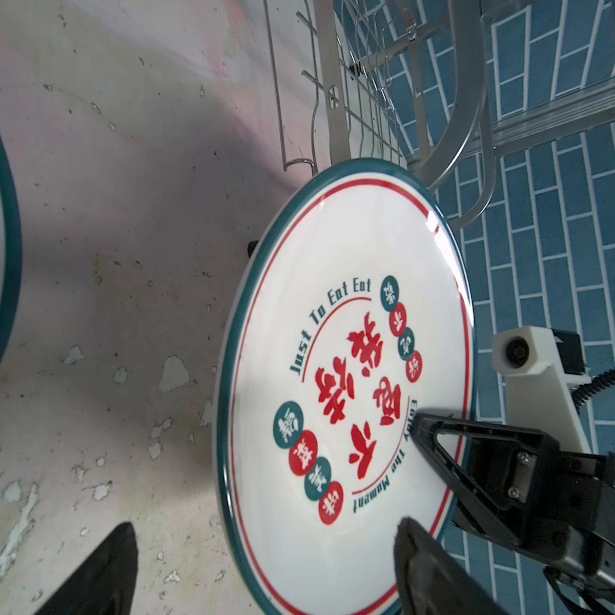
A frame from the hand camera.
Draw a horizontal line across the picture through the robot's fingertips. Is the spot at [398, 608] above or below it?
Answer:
below
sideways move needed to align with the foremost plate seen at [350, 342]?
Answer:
right by 4.2 centimetres
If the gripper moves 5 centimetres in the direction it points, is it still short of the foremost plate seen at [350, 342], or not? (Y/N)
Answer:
Y
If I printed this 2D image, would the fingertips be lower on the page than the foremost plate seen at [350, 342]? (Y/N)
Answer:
Y
